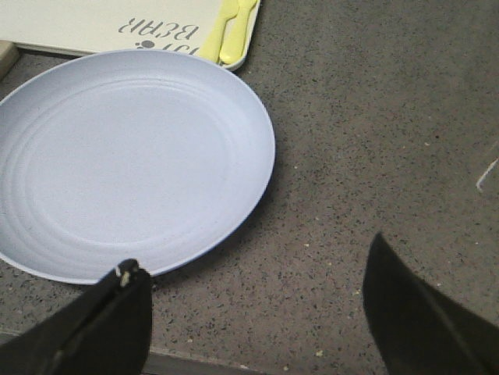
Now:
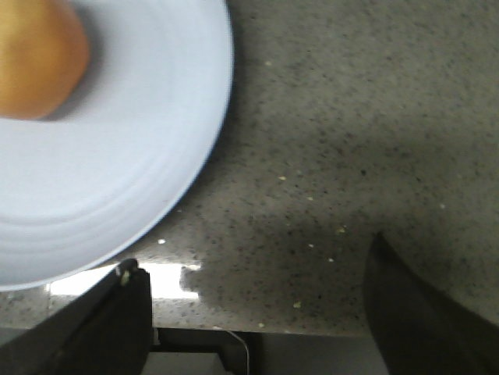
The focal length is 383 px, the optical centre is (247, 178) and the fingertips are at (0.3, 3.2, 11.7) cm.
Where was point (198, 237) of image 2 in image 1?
[234, 283]
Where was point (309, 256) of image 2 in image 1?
[329, 312]
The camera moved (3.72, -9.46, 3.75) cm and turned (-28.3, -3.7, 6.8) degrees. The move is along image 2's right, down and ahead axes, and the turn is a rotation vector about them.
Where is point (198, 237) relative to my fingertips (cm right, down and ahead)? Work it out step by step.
Same point in image 1: (234, 283)
Lens distortion: small
Corrected for the turn = (234, 283) rotated by (28.3, 3.7, -6.8) degrees = (260, 89)
Disparity in y = 89 - 237 = -148 px
Pixels from centre = 89 - 178 = -89 px
Depth = (focal length * move down - pixels from centre * move ahead) / disparity = (383 * (-9.46) - (-89) * 3.75) / (-148) = (-3623.18 - (-333.75)) / (-148) = -3289.43 / (-148) = 22.2 cm
Right of the camera = (x - centre x) * depth / focal length = (198 - 247) * 22.2 / 383 = -2.8 cm
Down from the camera = (y - centre y) * depth / focal length = (237 - 178) * 22.2 / 383 = 3.4 cm
Offset = (right, down, depth) - fingertips = (-2.8, 3.4, 22.2) - (0.3, 3.2, 11.7) = (-3.1, 0.2, 10.5) cm
Between the fingers? no
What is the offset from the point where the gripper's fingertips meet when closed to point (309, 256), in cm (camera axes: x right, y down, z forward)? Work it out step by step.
Same point in image 1: (329, 312)
Lens distortion: small
Corrected for the turn = (329, 312) rotated by (28.3, 3.7, -6.8) degrees = (356, 106)
Disparity in y = 106 - 256 = -150 px
Pixels from centre = 106 - 178 = -72 px
Depth = (focal length * move down - pixels from centre * move ahead) / disparity = (383 * (-9.46) - (-72) * 3.75) / (-150) = (-3623.18 - (-270)) / (-150) = -3353.18 / (-150) = 22.4 cm
Right of the camera = (x - centre x) * depth / focal length = (309 - 247) * 22.4 / 383 = 3.6 cm
Down from the camera = (y - centre y) * depth / focal length = (256 - 178) * 22.4 / 383 = 4.6 cm
Offset = (right, down, depth) - fingertips = (3.6, 4.6, 22.4) - (0.3, 3.2, 11.7) = (3.3, 1.4, 10.7) cm
Between the fingers? no
